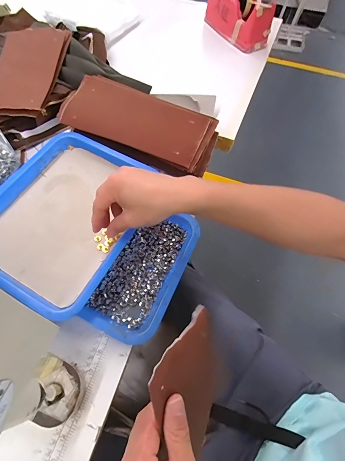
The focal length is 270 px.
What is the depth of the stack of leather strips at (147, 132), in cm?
51.7
